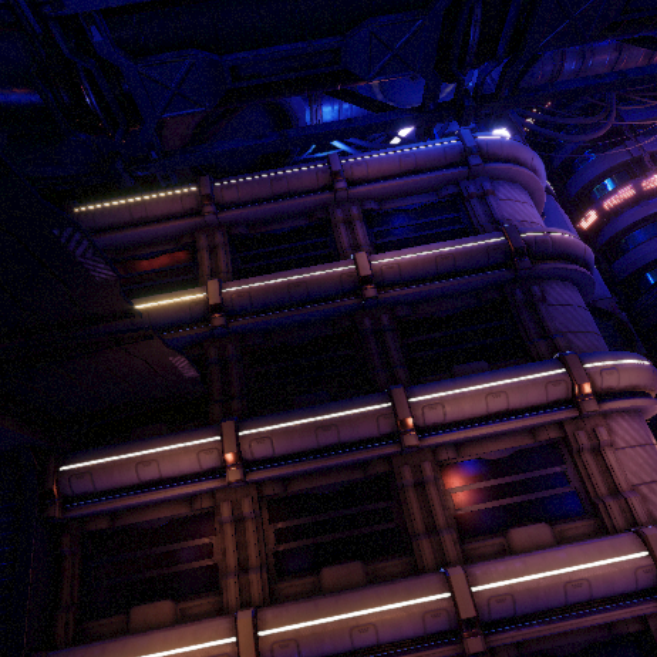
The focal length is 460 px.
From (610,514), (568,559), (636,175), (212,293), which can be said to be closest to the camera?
(568,559)

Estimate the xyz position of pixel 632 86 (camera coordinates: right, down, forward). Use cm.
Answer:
(447, -358, 683)

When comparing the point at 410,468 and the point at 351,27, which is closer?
the point at 351,27

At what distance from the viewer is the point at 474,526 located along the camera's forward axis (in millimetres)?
12459

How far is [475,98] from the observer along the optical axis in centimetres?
652

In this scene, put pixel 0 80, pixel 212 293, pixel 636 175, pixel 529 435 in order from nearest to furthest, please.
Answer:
pixel 0 80, pixel 529 435, pixel 212 293, pixel 636 175

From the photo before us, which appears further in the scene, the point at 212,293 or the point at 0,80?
the point at 212,293

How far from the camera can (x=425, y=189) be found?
56.8 ft

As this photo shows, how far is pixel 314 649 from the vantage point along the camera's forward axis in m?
10.4

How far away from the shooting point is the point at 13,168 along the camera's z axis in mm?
5218

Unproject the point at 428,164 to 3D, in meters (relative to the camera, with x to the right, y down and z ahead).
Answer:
(3.69, -6.07, 16.91)

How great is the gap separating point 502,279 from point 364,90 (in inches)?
421

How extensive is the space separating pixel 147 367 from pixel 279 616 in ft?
21.7

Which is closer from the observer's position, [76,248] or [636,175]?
[76,248]

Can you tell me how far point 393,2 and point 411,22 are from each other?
28.5 inches

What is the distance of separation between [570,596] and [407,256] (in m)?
10.0

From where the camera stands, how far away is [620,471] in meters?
12.6

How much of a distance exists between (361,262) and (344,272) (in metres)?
0.64

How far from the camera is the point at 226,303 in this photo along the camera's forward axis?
47.3 ft

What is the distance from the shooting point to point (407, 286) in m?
14.9

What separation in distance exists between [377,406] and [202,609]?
692 cm

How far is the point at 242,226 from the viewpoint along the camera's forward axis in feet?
55.6

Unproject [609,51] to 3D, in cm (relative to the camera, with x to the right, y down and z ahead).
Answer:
(1815, -1792, 2994)
